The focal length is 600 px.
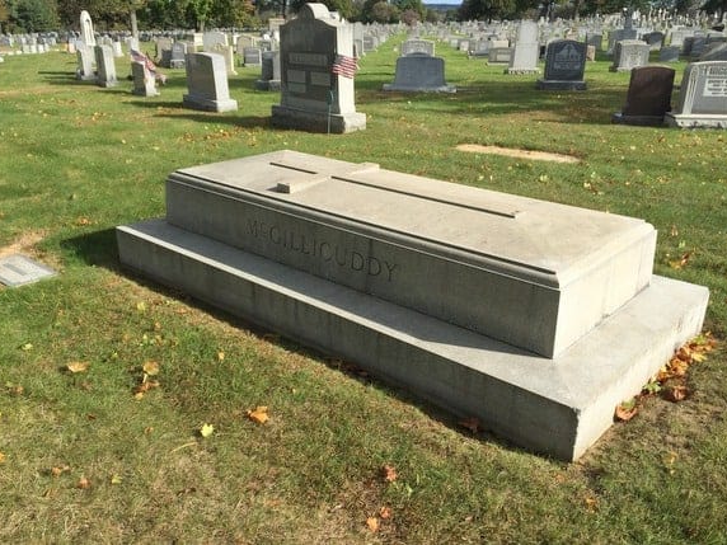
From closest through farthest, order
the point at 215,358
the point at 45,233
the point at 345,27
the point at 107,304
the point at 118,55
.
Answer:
1. the point at 215,358
2. the point at 107,304
3. the point at 45,233
4. the point at 345,27
5. the point at 118,55

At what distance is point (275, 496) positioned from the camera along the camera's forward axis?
10.2 ft

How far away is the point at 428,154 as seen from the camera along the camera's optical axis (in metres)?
9.98

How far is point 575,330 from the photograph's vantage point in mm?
3623

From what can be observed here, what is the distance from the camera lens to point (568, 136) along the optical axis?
37.4 ft

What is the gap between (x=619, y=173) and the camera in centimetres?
871

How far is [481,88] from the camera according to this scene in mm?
18938

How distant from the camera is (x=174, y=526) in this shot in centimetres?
294

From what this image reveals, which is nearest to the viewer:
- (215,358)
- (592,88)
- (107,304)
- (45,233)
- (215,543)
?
(215,543)

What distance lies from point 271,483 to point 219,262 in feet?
7.14

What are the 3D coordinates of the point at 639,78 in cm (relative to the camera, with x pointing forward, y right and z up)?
(1303, 597, 420)

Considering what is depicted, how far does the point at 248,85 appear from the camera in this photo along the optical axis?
19.9 meters

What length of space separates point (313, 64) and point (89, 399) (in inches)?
386

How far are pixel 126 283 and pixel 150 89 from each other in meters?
13.9

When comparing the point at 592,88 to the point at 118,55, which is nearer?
the point at 592,88

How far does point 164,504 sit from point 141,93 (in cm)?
1707

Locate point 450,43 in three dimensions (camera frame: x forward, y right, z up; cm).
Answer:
(4431, 640, 1683)

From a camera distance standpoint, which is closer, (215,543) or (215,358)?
(215,543)

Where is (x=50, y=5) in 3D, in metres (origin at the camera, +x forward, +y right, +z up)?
(69.84, -36.45, 31.05)

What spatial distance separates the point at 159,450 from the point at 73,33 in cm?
6536

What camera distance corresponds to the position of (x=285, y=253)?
4712 millimetres

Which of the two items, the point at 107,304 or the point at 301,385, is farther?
the point at 107,304

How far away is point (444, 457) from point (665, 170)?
7326 millimetres
